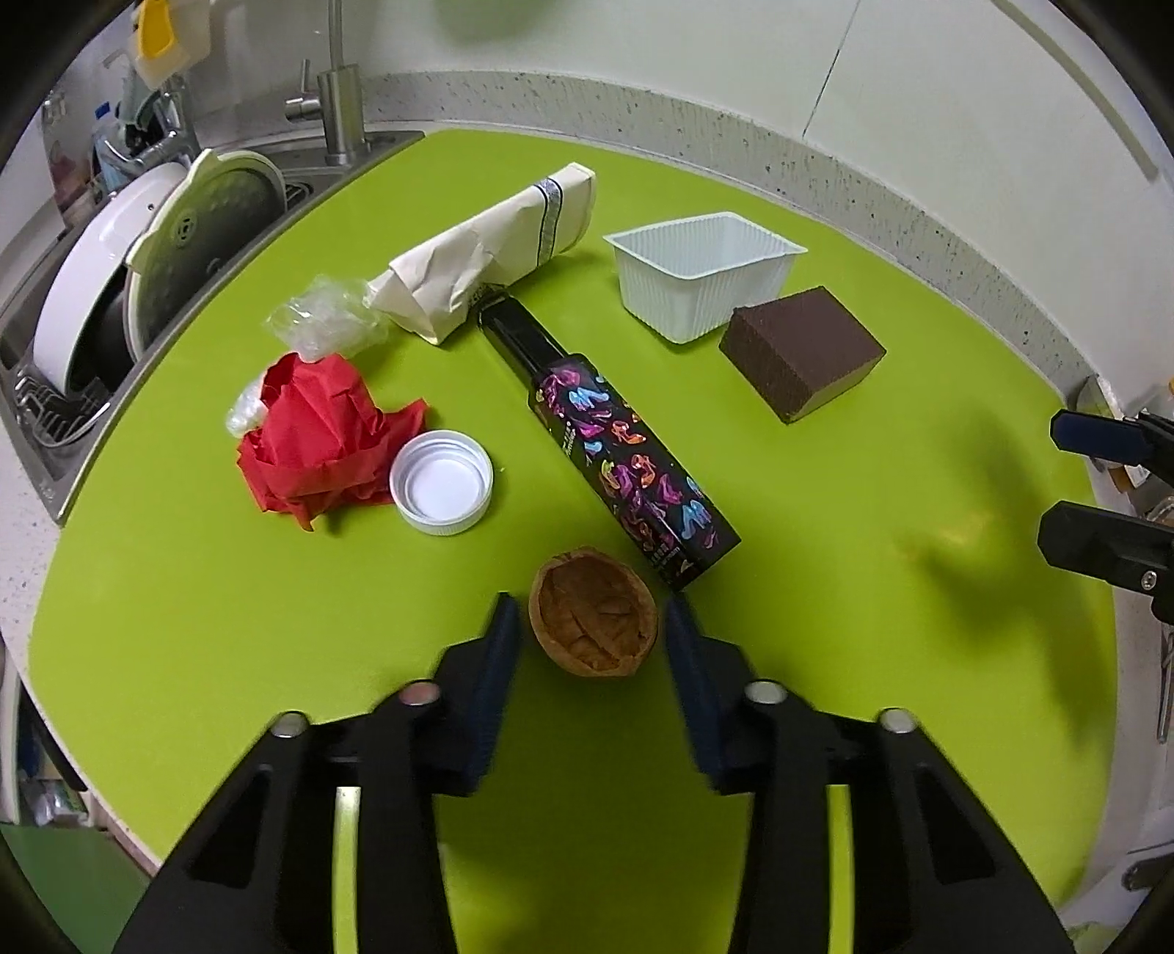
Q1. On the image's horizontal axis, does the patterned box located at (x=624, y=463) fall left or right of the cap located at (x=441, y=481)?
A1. Right

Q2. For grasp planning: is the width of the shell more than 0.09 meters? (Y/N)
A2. N

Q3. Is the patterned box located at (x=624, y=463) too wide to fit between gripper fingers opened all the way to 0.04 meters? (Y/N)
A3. N

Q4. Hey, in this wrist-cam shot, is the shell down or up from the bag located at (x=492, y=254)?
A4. Down

